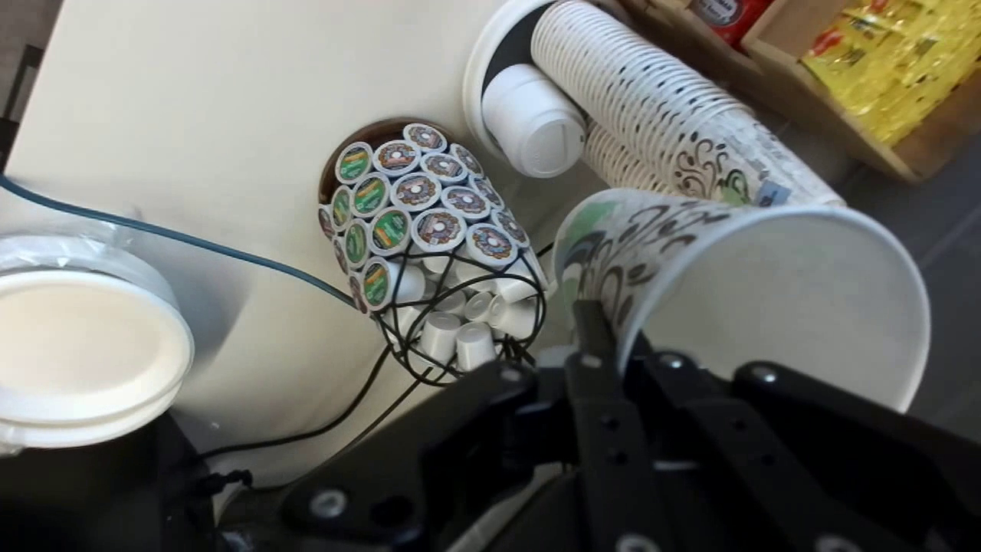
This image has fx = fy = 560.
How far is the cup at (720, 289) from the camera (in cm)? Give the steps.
Physical size: about 11.2 cm
Edges: (554, 267), (930, 317)
Apparent size = sqrt((930 - 554)^2 + (317 - 267)^2) = 379 px
Depth = focal length * physical size / apparent size = 560 * 11.2 / 379 = 16.5 cm
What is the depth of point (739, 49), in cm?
51.3
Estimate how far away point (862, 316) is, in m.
0.15
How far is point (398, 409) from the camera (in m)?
0.96
